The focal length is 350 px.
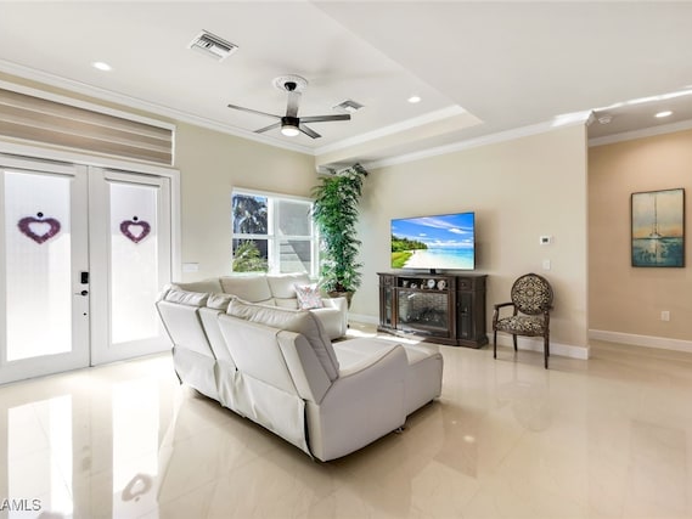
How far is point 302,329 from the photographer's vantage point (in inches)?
77.4

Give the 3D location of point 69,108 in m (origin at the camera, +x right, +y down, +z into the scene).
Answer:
(-2.97, -1.62, 3.78)

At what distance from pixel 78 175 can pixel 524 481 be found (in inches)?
191

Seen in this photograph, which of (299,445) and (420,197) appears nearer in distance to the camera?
(299,445)

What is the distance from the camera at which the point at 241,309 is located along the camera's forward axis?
238 centimetres

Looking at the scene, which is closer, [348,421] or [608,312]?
[348,421]

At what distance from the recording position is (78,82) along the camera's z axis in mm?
3746

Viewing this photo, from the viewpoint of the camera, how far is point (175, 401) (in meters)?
3.08

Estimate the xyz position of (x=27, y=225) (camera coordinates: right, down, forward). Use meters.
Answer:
(-3.23, -0.34, 3.57)

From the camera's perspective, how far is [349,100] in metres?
4.13

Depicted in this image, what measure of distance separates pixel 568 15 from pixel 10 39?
439 cm

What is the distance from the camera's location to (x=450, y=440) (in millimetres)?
2394

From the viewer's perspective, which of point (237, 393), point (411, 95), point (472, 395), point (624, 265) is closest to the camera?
point (237, 393)

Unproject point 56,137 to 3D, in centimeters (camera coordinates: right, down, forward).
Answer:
(-304, -128, 369)

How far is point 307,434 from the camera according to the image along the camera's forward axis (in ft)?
6.78

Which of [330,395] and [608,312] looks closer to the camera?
[330,395]

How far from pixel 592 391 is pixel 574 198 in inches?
87.4

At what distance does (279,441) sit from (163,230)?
323 centimetres

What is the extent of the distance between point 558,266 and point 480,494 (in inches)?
130

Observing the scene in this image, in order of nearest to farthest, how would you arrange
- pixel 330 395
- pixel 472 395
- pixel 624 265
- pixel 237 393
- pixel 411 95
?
pixel 330 395 < pixel 237 393 < pixel 472 395 < pixel 411 95 < pixel 624 265

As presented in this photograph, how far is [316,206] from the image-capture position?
612cm

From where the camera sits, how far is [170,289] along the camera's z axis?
3.22m

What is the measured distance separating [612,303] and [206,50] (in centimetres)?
583
